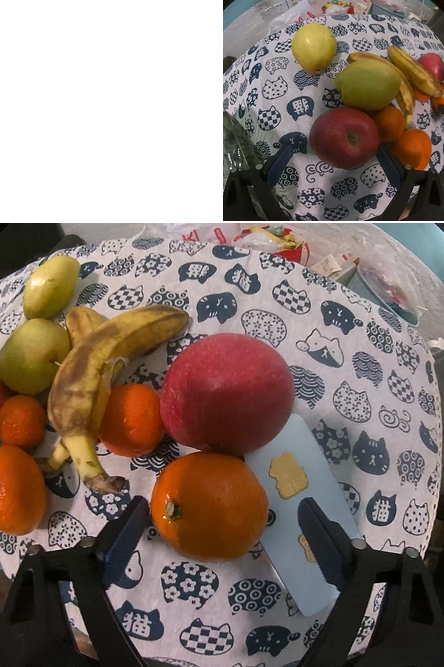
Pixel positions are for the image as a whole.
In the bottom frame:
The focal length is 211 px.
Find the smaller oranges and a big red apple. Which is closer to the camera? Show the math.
Smaller oranges: pixel (131, 419), depth ≈ 10.9 cm
Big red apple: pixel (228, 394), depth ≈ 8.8 cm
Depths: 8.8 < 10.9
Closer: big red apple
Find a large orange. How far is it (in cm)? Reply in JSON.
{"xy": [210, 507], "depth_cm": 8.9}
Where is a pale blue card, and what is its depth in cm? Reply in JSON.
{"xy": [322, 491], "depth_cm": 14.2}
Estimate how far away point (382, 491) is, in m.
0.144
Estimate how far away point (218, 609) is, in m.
0.121
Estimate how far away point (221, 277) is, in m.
0.156
